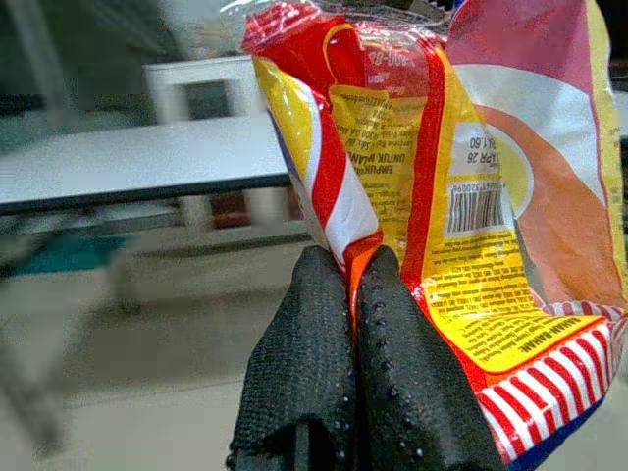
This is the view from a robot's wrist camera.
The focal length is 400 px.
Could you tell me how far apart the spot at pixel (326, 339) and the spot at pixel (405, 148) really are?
About 75 mm, straight-line.
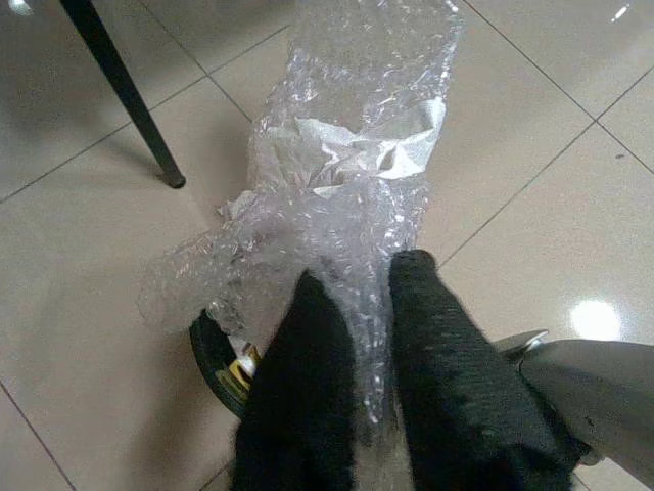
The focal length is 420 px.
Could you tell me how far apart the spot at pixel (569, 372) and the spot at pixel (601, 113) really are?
About 792 mm, straight-line.
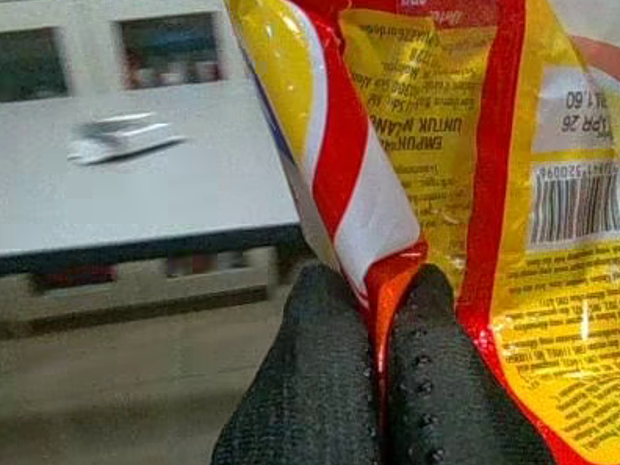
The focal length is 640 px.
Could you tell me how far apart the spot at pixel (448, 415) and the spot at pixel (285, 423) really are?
About 16 mm, straight-line.
